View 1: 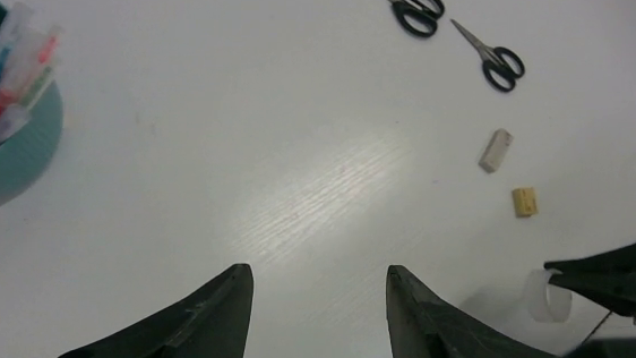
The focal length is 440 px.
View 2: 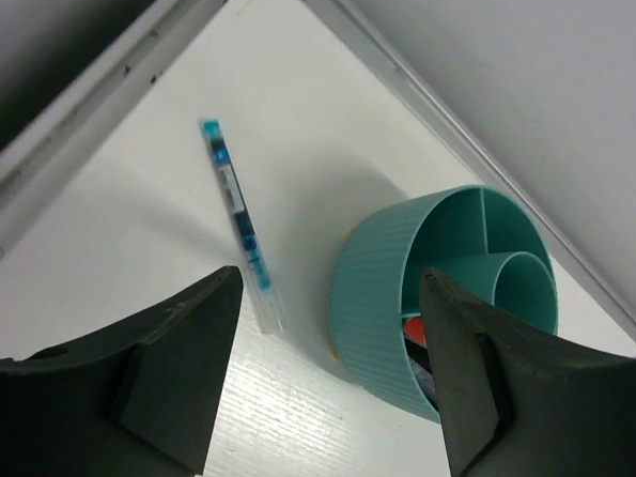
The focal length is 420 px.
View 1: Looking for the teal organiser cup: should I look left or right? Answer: left
